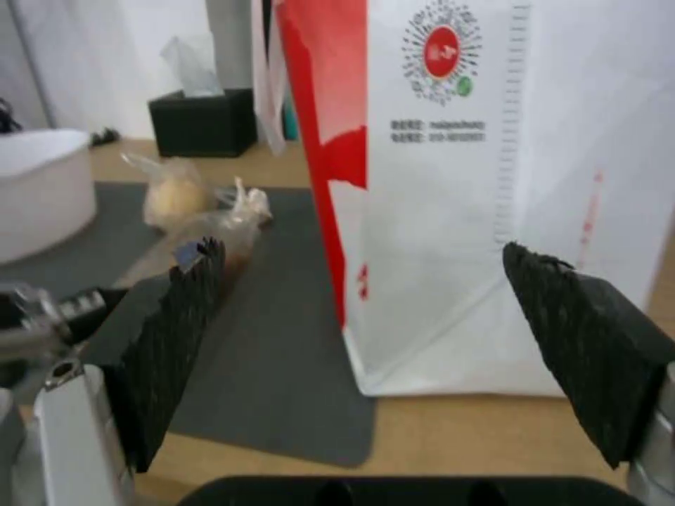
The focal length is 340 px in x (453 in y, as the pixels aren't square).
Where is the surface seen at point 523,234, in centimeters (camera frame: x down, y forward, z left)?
(-1.0, 22.3, -12.0)

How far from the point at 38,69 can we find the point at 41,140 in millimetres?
494

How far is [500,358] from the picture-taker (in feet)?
0.823

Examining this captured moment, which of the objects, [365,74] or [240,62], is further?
[240,62]

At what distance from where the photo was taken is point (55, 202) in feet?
1.545

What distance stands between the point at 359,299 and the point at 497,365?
10.8 cm

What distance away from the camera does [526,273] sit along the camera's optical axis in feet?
0.369

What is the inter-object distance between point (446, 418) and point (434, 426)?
1.1 cm

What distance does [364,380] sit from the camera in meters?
0.278

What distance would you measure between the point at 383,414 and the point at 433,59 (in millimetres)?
194

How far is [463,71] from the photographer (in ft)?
0.660

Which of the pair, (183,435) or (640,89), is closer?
(640,89)

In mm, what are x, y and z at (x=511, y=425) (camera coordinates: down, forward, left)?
(96, 256, -129)

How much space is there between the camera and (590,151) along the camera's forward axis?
8.07 inches

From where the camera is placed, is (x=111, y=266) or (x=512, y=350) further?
(x=111, y=266)

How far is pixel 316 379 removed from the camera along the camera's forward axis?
0.299 metres

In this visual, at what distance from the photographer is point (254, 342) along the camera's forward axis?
1.103 ft

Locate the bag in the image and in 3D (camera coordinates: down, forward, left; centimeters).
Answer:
(451, 211), at (-2.1, 22.6, -7.4)
